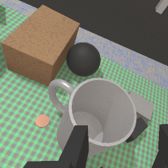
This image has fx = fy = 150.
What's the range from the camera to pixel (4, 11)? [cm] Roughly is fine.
35 cm

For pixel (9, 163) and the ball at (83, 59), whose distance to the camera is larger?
the ball at (83, 59)

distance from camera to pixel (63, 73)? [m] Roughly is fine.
0.31 m

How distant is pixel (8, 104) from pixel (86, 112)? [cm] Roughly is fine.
12 cm

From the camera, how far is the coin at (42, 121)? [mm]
249 mm

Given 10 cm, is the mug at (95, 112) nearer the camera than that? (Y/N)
N

